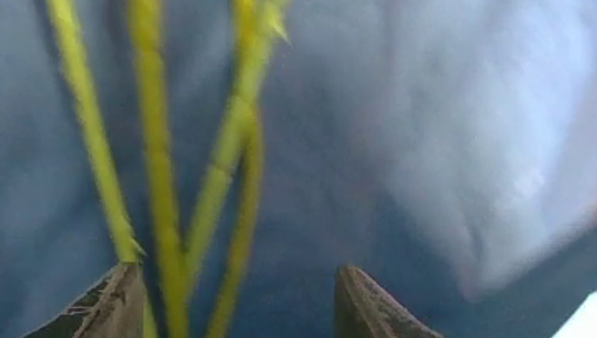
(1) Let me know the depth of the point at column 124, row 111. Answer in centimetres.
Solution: 18.9
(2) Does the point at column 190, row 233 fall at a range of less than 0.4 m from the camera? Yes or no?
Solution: yes
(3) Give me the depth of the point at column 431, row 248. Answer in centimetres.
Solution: 30.6
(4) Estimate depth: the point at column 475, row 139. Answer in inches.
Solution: 11.8
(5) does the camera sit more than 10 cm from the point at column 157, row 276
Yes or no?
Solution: yes
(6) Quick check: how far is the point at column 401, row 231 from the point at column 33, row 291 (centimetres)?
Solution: 15.1
